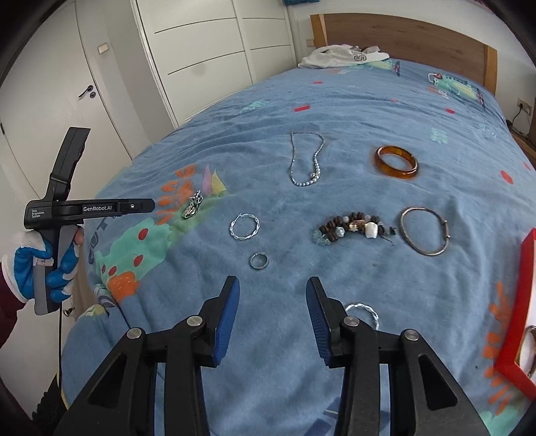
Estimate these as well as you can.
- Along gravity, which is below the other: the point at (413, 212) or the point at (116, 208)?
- The point at (413, 212)
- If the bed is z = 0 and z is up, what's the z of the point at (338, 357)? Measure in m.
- Approximately 0.106 meters
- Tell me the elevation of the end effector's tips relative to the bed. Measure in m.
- Approximately 0.065 meters
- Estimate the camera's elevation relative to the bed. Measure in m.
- Approximately 0.186 meters
